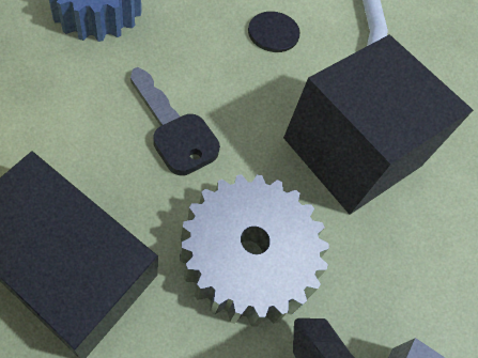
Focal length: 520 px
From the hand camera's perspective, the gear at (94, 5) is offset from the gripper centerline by 9.2 cm up.
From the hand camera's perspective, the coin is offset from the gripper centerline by 8.6 cm up.
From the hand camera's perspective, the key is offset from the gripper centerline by 5.0 cm up.
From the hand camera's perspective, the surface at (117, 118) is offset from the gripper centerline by 5.3 cm up.
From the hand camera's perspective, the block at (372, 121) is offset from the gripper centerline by 5.3 cm up.
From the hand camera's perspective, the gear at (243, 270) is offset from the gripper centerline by 1.4 cm up.
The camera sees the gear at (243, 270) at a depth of 13.6 cm.
